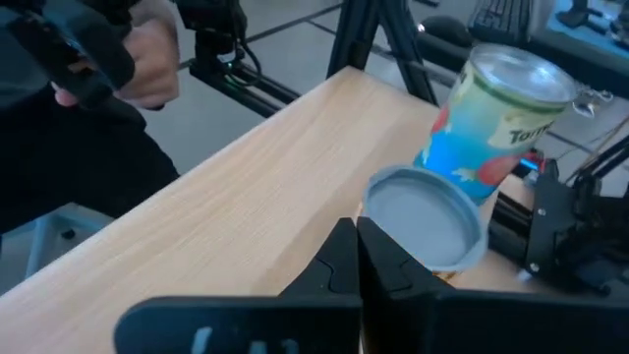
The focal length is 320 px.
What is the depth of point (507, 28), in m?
0.70
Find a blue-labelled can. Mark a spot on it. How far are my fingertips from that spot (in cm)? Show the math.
Where the fingertips would meet: at (351, 234), depth ≈ 10.9 cm
Blue-labelled can: at (514, 91), depth ≈ 17.9 cm
Ahead = object depth − fingertip depth = 17.9 − 10.9 = 7.0 cm
Right of the fingertips ≈ 9.9 cm
Down from the fingertips ≈ -6.9 cm
Straight-line distance = √(ahead² + right² + down²) = √(7.0² + 9.9² + (-6.9)²) = 14.0 cm
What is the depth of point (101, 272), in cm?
16.0
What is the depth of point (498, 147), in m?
0.20
